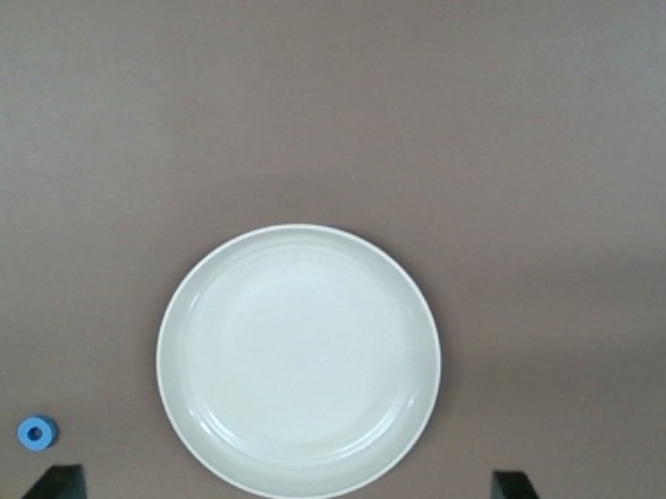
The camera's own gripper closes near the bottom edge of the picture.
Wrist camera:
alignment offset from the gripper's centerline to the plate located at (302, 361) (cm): left 1.3, down 7.0
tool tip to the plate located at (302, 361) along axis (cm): 33.0
